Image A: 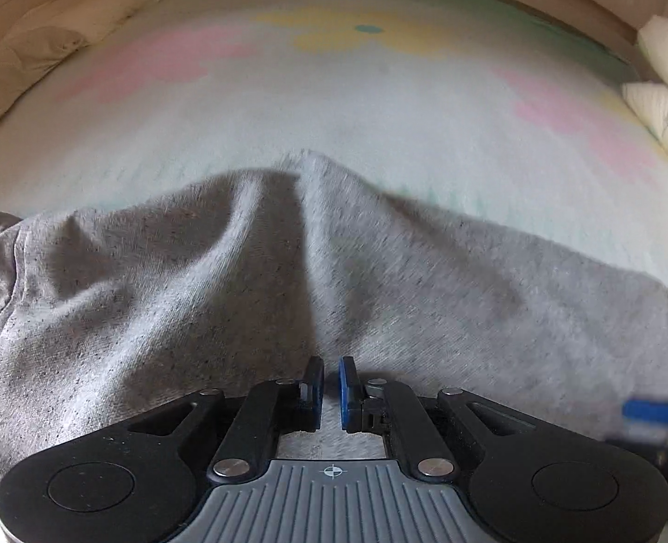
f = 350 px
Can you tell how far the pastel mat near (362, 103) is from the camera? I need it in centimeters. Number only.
32.3
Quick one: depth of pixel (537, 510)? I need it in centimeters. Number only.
4.2
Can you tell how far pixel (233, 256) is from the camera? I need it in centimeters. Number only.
16.3
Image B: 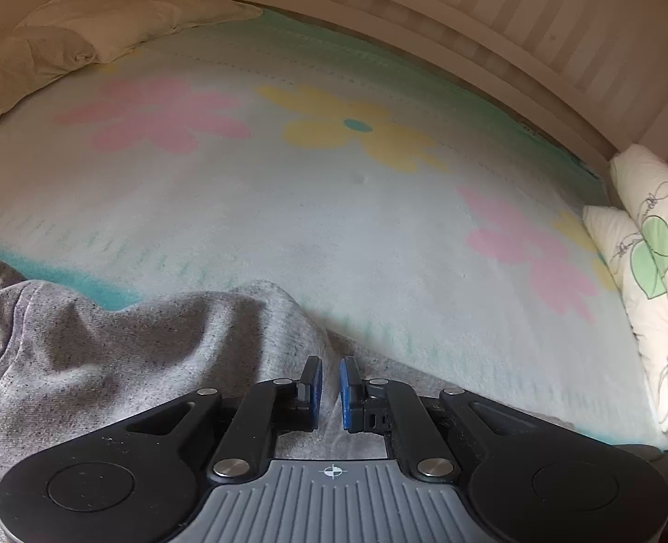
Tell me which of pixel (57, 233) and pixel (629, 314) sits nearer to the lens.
pixel (57, 233)
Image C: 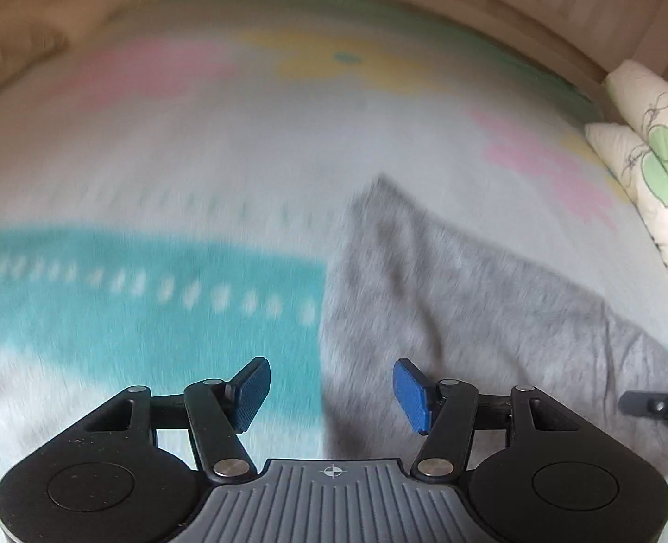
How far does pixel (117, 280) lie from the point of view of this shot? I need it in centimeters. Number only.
19.6
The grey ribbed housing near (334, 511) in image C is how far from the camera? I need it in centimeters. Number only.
5.0
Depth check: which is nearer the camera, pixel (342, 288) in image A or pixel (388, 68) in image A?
pixel (342, 288) in image A
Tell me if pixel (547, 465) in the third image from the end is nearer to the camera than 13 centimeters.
Yes.
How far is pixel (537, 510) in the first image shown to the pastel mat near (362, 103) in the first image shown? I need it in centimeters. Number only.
35.3
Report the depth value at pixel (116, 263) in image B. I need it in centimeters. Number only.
26.0
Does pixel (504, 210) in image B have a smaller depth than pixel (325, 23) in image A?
No.
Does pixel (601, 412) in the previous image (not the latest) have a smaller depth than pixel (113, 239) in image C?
No.
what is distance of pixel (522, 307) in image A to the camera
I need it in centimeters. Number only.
19.3
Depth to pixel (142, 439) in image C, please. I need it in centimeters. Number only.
6.4
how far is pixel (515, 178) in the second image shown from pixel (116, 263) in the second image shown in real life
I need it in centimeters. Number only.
76.1
